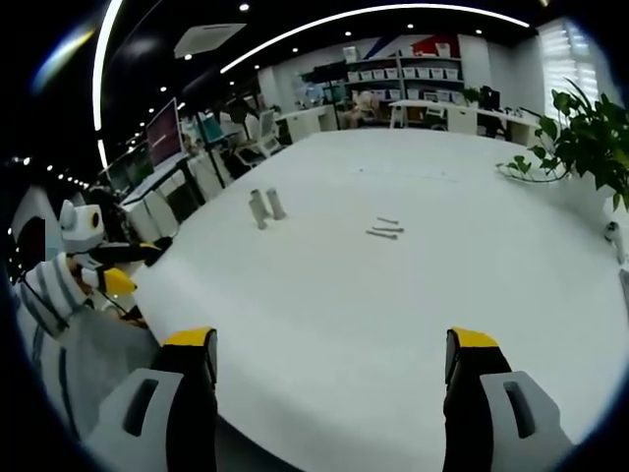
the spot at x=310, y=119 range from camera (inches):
120.1
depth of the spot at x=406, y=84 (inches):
134.8
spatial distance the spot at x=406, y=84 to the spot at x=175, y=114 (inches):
189.9
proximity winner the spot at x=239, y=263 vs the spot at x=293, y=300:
spot at x=293, y=300
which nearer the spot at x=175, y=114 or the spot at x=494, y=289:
spot at x=494, y=289
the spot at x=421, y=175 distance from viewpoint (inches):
18.1
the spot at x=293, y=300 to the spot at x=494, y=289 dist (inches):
10.5
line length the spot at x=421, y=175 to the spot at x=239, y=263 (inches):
17.8
